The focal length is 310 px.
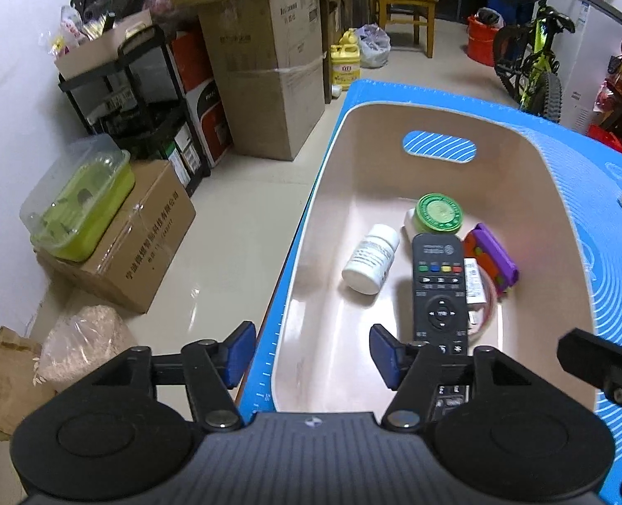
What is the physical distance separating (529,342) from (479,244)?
0.348 ft

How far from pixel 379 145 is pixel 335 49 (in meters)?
1.218

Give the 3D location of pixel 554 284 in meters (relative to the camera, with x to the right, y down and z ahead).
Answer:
(0.198, 0.026, 0.194)

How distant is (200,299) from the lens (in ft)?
2.634

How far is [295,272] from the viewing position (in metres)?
0.169

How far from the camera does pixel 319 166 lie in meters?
1.053

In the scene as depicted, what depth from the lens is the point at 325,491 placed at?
3.9cm

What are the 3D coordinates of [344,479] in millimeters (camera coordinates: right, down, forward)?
(6, 38, 42)

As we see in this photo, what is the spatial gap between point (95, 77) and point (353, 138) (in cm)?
74.9

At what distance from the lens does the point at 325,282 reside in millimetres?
258

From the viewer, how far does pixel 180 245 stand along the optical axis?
2.962 feet

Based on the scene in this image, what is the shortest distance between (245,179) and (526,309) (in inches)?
38.23

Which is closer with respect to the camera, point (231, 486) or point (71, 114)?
point (231, 486)

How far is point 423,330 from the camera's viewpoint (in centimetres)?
22.4

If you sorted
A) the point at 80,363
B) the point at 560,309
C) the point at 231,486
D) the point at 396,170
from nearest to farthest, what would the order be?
the point at 231,486 < the point at 560,309 < the point at 396,170 < the point at 80,363

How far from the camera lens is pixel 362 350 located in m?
0.255

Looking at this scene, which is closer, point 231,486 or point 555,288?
point 231,486

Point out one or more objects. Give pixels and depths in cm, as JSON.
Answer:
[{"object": "white pill bottle", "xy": [371, 258], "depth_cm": 26.9}, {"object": "green tin", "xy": [439, 212], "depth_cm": 27.6}, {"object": "beige bin", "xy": [533, 158], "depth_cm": 23.1}, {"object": "green lidded container", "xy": [79, 204], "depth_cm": 61.0}, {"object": "black shelf", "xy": [119, 104], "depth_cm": 76.7}, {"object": "sack", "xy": [81, 347], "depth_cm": 55.5}]
